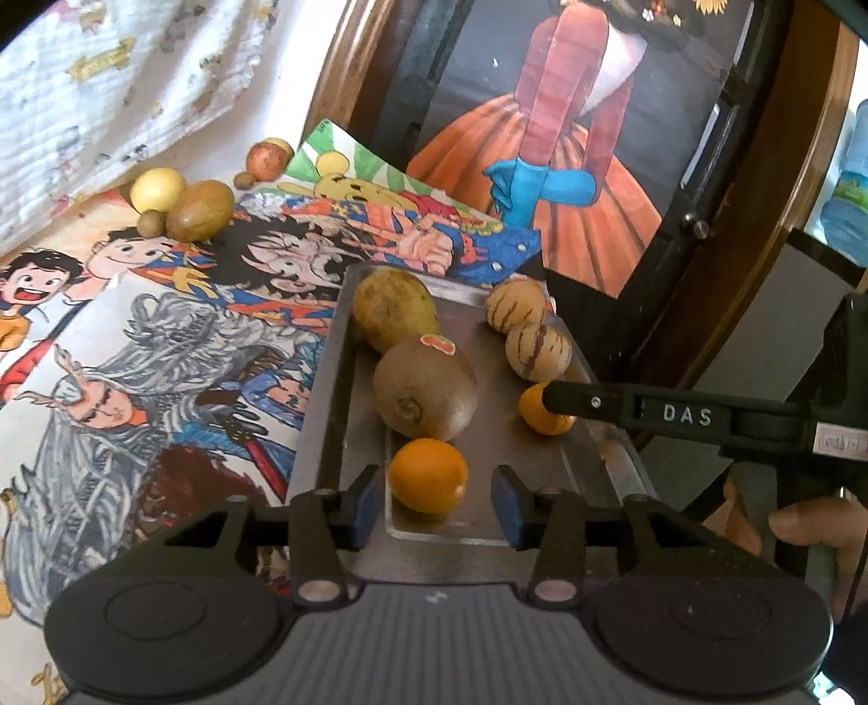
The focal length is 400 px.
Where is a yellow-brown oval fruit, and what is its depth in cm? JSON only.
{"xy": [537, 348], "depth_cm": 27.0}
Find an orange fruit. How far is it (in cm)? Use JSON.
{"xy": [426, 473], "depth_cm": 16.4}
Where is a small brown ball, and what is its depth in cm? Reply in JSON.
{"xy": [152, 221], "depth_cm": 27.2}
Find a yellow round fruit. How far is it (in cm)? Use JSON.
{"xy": [158, 189], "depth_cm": 28.8}
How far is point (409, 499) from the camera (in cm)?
16.6
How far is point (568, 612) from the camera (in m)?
0.053
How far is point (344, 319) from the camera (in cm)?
25.9
